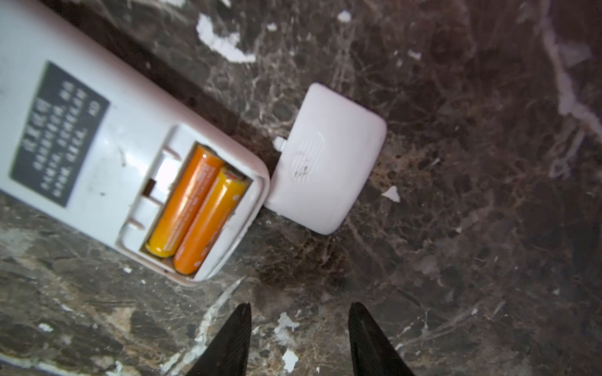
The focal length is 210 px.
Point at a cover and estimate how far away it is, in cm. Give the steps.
Pixel: (326, 159)
Edge pixels: (277, 137), (364, 184)
Apparent span = √((364 - 277)² + (184 - 137)²) = 99 px
Actual span ≈ 3.8 cm
Depth = focal length · actual span / apparent span = 210 · 3.8 / 99 = 8.1 cm
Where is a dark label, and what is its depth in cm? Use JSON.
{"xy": [58, 133], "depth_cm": 6.2}
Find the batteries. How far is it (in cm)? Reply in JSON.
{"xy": [195, 208], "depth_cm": 7.5}
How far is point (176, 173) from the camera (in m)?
0.070
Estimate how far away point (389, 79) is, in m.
0.080
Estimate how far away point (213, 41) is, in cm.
7.4
